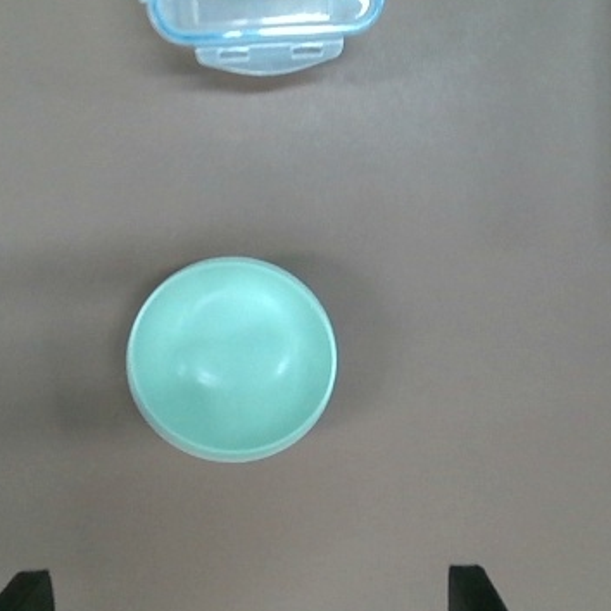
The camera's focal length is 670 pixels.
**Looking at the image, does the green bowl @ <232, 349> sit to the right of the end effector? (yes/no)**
No

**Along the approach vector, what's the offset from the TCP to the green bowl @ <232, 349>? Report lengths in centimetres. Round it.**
31cm.

